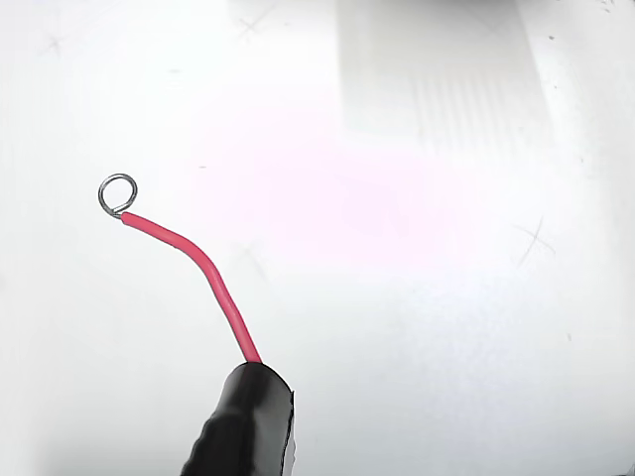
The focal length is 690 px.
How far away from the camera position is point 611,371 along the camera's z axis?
232mm

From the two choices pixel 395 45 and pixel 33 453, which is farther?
pixel 395 45

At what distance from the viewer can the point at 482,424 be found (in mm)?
227

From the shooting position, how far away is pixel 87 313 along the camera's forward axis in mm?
249

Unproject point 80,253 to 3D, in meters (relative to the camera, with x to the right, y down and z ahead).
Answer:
(-0.103, 0.005, 0.260)

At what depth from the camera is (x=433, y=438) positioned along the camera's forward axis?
0.226 metres

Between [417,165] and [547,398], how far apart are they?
10.6 centimetres

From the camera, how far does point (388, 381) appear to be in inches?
9.26

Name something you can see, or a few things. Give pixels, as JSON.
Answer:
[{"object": "ring", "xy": [117, 191]}, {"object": "black sleeve", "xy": [243, 422]}]

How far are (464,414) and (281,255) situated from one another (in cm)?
9.0

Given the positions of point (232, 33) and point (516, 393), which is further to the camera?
point (232, 33)

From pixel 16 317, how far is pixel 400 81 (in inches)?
7.54

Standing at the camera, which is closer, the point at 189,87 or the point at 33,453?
the point at 33,453

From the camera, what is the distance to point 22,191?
274mm

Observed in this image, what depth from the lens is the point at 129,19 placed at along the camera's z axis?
1.031 feet

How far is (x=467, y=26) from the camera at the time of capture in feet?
0.989

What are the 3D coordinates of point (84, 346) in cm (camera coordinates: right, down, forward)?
(-9.6, 4.1, 24.4)

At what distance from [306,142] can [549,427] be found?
0.486 ft
